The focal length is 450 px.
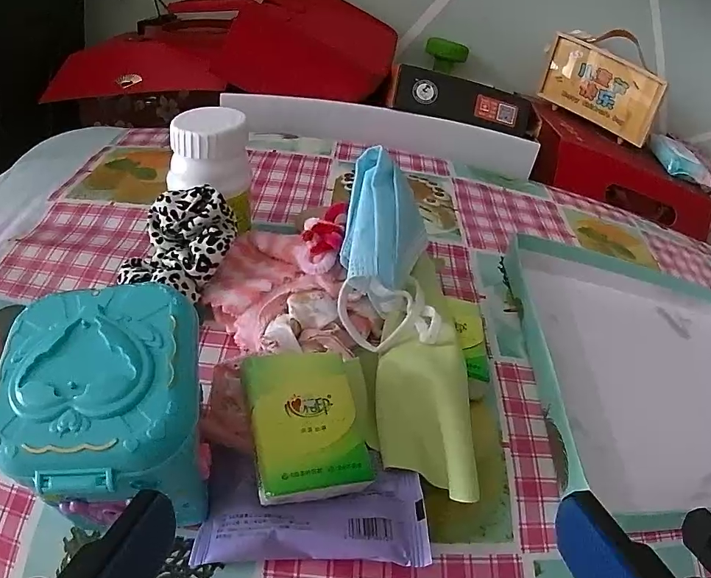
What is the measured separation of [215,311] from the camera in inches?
10.20

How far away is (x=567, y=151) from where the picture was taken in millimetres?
568

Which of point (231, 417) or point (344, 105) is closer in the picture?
point (231, 417)

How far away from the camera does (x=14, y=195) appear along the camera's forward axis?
0.354 meters

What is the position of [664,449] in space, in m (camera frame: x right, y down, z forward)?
(0.205, 0.097, 0.234)

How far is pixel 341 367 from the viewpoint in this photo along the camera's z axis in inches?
8.10

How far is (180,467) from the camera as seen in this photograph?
0.134 meters

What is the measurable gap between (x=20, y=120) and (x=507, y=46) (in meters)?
0.830

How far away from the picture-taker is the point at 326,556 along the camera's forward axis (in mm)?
160

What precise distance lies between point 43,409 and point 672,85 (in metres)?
1.053

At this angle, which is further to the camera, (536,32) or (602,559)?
(536,32)

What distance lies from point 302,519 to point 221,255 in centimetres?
15.8

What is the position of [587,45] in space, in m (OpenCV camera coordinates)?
(0.369, -0.418, 0.595)

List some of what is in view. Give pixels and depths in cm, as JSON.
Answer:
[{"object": "white-capped bottle", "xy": [208, 154], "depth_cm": 25.9}, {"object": "teal-rimmed white tray", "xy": [542, 375], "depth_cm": 25.0}, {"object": "blue face mask", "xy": [381, 218], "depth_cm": 24.2}, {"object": "lime cloth", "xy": [424, 419], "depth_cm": 20.7}, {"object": "leopard scrunchie", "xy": [188, 231], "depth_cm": 26.1}, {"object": "purple wipes pack", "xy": [313, 531], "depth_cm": 16.2}]

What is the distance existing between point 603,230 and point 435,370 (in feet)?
1.140

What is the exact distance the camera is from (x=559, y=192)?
0.496 meters

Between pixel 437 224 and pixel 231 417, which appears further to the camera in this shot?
pixel 437 224

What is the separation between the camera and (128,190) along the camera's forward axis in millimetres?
373
